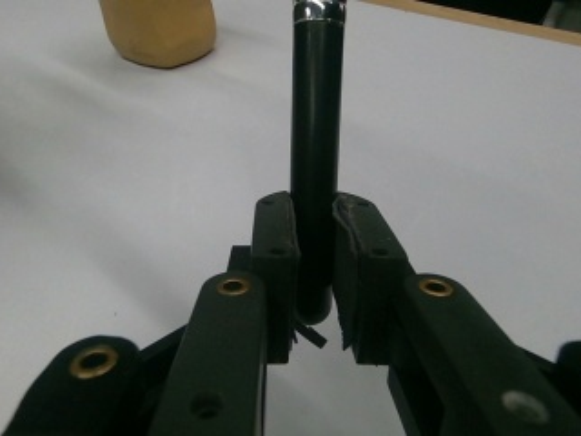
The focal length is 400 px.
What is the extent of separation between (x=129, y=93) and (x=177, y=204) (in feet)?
0.410

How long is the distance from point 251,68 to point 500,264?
21.8cm

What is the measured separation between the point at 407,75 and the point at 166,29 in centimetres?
17.4

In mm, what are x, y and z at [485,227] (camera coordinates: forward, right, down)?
(179, 88, 4)

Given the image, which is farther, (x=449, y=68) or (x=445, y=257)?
(x=449, y=68)

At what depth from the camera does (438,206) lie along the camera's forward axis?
7.46 inches

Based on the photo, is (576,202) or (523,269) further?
(576,202)

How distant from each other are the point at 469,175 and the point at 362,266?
0.156 metres

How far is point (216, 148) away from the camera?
0.736ft

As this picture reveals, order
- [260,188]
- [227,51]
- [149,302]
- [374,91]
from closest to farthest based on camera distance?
[149,302]
[260,188]
[374,91]
[227,51]

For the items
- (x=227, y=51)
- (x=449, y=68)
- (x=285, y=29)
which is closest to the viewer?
(x=449, y=68)

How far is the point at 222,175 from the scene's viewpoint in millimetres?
207

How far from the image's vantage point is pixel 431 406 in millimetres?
63

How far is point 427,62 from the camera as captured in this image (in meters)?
0.298

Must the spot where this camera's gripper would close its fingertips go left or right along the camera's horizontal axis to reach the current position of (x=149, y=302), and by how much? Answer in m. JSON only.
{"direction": "left", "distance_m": 0.061}

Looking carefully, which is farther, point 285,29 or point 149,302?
point 285,29

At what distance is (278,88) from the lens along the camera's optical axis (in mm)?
272

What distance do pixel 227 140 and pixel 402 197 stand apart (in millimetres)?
103

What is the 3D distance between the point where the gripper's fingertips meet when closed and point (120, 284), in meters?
0.091

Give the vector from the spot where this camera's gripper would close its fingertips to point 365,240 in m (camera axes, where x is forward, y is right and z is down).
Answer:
(-0.035, 0.009, -0.002)

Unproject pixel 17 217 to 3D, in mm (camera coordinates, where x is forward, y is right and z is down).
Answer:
(186, -132, 0)

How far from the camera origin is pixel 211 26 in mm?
300

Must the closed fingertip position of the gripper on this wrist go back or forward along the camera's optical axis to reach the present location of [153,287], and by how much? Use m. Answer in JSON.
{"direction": "forward", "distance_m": 0.045}

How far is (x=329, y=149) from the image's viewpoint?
0.279 ft

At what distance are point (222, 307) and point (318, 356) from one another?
8.3cm

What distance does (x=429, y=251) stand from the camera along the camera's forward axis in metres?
0.170

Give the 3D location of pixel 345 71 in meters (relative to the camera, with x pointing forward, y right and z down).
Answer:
(0.289, 0.040, -0.107)
